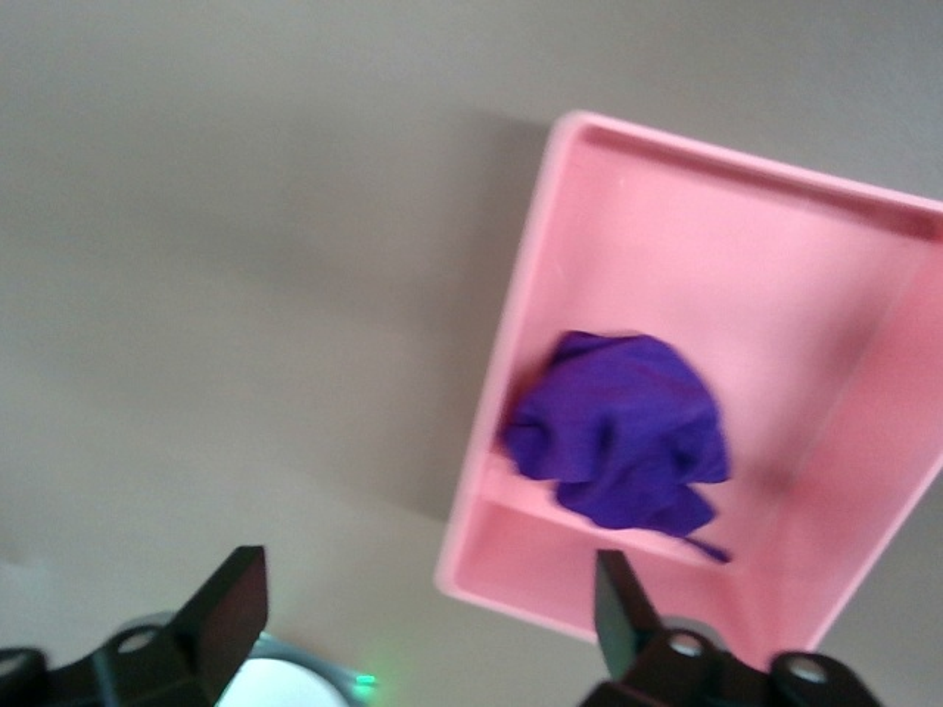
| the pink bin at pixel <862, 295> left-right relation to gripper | right |
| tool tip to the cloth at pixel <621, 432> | 0.223 m |
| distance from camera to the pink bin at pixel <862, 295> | 0.364 m |
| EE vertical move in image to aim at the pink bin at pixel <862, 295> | up |
